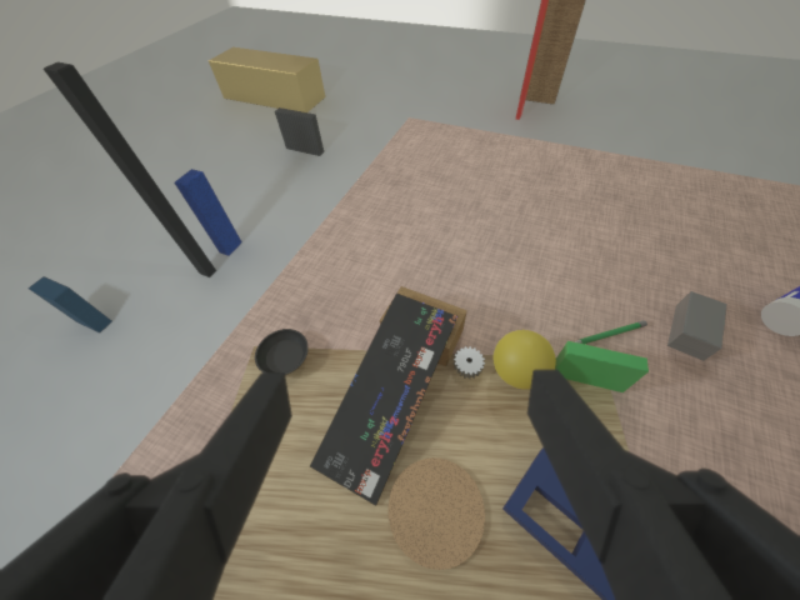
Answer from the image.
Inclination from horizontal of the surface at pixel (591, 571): 1 deg
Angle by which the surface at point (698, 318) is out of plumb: 90 deg
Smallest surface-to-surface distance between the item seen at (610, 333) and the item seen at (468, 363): 115mm
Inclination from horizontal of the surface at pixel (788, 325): 90 deg
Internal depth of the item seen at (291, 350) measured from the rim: 12mm
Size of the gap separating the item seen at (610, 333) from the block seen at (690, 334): 27mm
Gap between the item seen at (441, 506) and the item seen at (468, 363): 96mm
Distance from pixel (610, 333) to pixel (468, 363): 189mm
